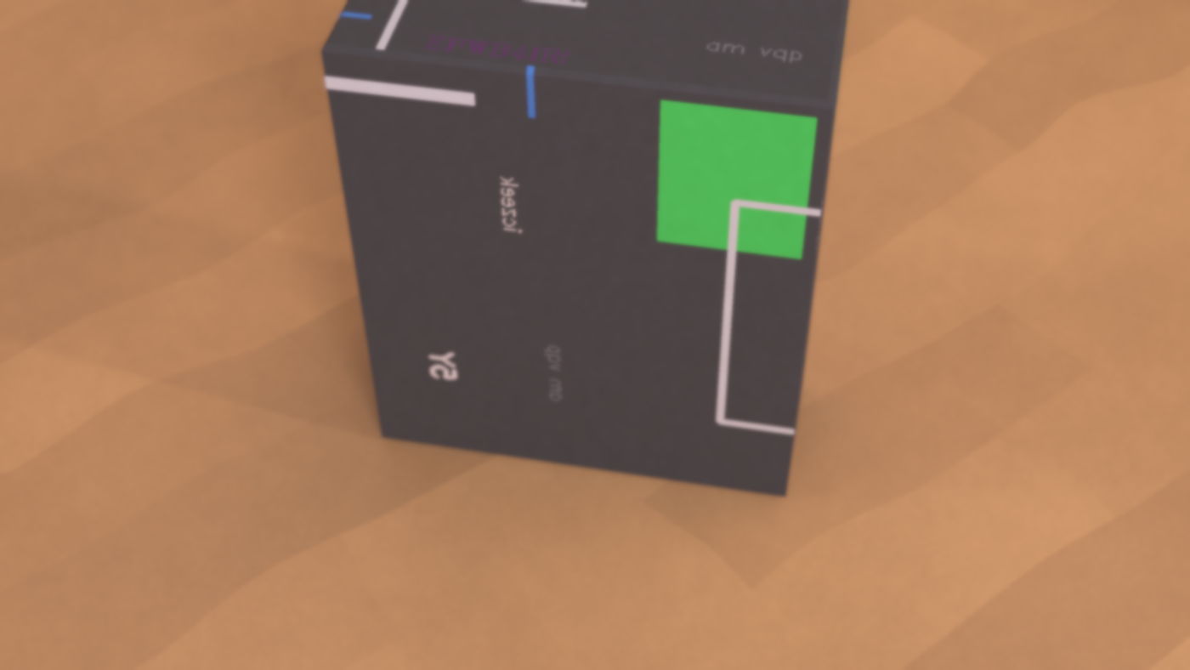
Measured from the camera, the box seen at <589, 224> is 23.0 cm away.
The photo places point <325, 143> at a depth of 32.9 cm.
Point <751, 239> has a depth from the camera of 22.6 cm.
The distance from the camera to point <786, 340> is 23.9 cm.
